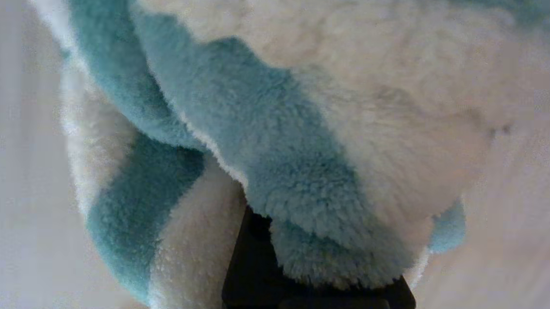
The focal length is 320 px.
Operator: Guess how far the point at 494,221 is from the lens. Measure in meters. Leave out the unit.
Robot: 0.146
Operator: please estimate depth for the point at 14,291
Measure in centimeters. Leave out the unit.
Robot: 13.8
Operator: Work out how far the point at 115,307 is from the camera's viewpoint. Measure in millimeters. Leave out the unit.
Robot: 144
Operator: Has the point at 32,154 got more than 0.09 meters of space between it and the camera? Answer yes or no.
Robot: Yes.
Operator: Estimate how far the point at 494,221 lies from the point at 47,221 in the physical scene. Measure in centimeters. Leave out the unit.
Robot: 19.8
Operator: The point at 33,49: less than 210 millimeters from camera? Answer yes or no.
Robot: Yes.
